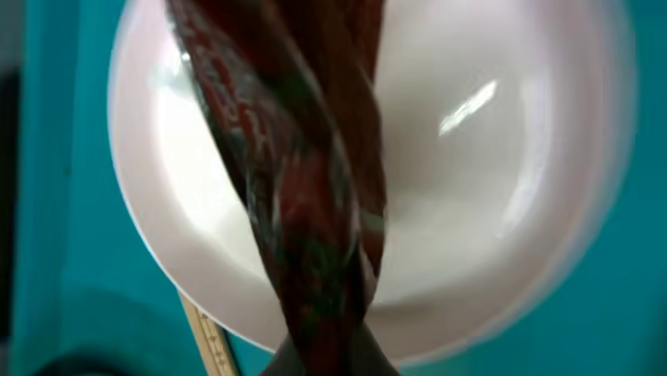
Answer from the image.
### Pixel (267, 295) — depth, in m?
around 0.155 m

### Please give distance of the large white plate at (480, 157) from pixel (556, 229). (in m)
around 0.038 m

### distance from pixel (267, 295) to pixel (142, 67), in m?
around 0.116 m

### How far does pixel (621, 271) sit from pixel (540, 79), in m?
around 0.083 m

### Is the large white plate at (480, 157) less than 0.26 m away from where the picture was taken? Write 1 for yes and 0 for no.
1

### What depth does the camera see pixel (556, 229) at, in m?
around 0.126 m

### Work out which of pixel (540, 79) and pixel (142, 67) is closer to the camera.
pixel (540, 79)

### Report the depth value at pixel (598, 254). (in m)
around 0.136 m

